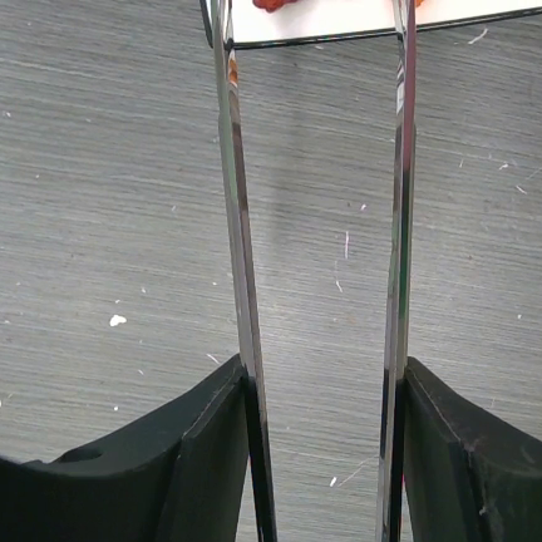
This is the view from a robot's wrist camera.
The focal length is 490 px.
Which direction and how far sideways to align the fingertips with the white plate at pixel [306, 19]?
1.1 centimeters left.
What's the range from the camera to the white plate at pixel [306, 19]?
24.9 centimeters.
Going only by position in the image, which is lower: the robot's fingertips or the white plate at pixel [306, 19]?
The robot's fingertips.
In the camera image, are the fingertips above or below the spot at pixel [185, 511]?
Above.
